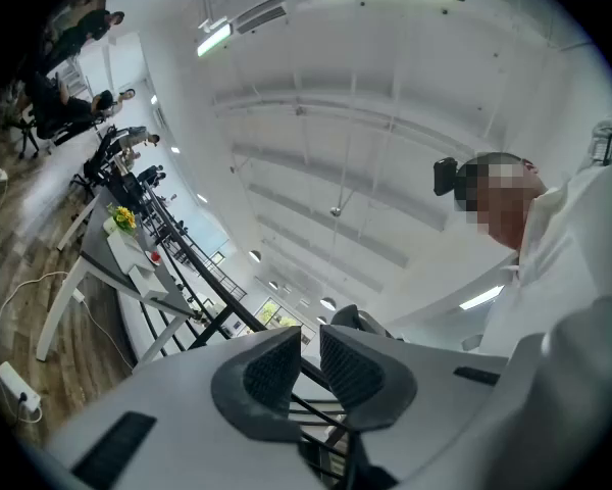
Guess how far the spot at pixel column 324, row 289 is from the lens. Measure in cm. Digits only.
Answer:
671.5
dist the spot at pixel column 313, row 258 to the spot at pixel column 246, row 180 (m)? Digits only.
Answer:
3.740
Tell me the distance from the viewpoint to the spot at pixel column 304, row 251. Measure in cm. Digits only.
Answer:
570.6
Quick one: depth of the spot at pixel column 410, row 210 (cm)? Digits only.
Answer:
235.7
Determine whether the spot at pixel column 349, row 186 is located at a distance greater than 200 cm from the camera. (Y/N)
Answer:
Y
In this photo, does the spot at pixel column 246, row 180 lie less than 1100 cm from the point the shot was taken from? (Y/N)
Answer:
Y
